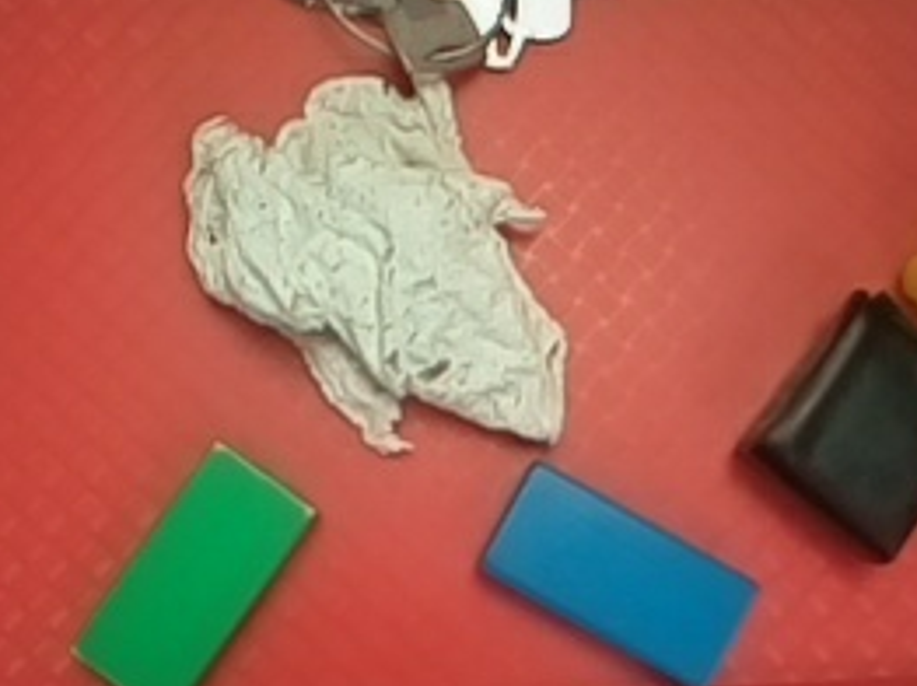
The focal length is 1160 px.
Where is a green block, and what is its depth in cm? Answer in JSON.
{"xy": [194, 582], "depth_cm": 27.1}
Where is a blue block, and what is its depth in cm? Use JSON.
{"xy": [614, 572], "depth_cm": 27.3}
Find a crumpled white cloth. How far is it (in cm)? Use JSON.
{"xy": [376, 278], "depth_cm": 27.3}
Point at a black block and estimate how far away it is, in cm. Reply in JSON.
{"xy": [869, 421], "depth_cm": 27.1}
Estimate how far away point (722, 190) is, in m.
0.29
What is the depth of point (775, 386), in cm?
29.1
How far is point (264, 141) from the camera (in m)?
0.29
